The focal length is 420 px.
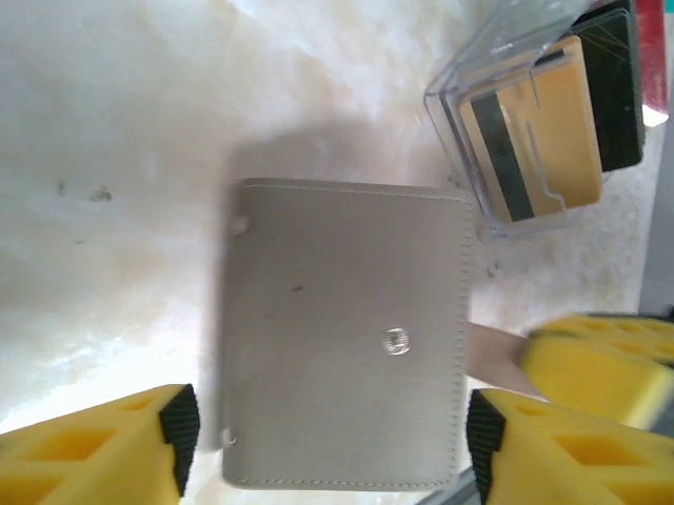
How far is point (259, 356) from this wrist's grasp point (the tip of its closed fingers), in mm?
49

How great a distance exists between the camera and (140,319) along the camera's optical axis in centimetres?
13.0

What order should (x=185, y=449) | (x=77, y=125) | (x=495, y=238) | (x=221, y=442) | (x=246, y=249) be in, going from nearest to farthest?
(x=185, y=449), (x=77, y=125), (x=246, y=249), (x=221, y=442), (x=495, y=238)

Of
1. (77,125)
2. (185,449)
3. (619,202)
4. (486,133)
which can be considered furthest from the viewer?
(619,202)

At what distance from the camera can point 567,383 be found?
0.134m

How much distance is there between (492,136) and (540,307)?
183mm

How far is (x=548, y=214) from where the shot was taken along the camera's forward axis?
243 mm

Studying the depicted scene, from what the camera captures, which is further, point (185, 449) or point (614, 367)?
point (614, 367)

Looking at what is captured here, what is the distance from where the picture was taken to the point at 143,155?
12.5 centimetres

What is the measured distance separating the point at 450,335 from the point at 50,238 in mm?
124

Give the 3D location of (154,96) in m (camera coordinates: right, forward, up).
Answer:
(-0.053, 0.124, 0.048)

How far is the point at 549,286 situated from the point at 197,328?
306 millimetres

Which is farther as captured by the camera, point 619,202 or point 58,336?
point 619,202

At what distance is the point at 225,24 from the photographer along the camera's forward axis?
0.446 ft

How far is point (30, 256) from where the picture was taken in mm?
109

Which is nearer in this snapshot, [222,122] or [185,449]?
[185,449]

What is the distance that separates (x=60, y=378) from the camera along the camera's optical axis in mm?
117

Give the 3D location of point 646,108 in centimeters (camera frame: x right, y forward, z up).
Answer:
(17.2, 22.3, 8.0)

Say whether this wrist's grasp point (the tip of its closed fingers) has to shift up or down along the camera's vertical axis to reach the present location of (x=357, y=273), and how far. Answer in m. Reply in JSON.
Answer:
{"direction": "up", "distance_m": 0.029}

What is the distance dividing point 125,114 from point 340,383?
10.6 centimetres

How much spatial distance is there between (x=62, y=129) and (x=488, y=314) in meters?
0.258

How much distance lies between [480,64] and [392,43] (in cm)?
5.7

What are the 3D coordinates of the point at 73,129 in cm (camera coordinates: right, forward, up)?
(-7.0, 11.2, 3.4)

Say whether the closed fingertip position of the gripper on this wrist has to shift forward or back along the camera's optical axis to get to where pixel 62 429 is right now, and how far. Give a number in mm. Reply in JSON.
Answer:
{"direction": "back", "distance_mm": 24}

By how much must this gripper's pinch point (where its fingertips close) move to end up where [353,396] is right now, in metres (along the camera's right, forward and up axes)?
(0.007, 0.045, -0.013)

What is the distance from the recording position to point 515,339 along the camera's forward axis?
0.488 feet

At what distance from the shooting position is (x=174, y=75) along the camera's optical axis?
0.418 ft
